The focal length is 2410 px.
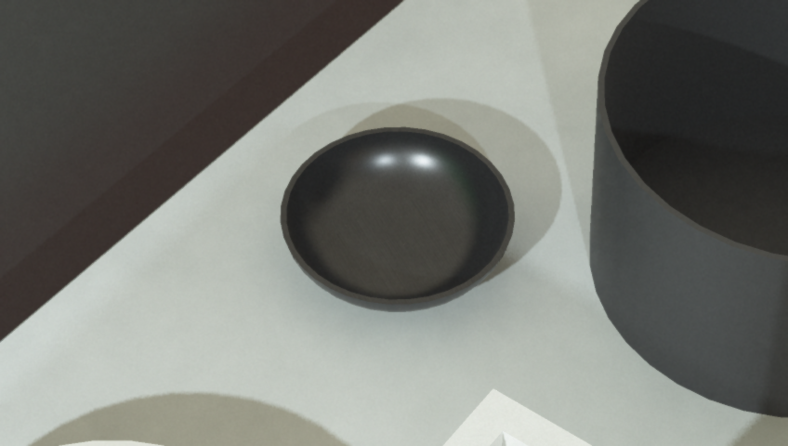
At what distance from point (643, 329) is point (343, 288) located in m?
0.15

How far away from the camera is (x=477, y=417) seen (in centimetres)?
85.6

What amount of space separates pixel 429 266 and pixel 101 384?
17.0cm

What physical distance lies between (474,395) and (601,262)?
89 millimetres

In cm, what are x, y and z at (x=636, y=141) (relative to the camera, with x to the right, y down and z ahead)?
(12.2, -4.1, 121.7)

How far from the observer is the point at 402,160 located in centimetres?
121.3

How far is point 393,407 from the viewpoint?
3.712 feet

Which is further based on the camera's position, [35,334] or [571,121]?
[571,121]

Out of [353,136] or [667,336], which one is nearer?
[667,336]

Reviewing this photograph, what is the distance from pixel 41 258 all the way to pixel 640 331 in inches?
12.92

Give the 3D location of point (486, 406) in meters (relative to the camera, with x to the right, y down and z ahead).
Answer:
(0.033, 0.065, 0.860)

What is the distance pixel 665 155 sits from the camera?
4.034 feet

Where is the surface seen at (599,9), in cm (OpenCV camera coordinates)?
(11.1, -11.5, 130.4)

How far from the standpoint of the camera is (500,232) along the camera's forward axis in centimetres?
117.7

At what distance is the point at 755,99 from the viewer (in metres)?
1.24

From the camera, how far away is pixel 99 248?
1.31m

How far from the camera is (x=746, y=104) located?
1241mm

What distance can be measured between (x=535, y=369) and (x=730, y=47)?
19.7 cm

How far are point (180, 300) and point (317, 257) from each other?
7.0cm

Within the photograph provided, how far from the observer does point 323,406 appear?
3.714 ft

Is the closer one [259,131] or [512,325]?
[512,325]
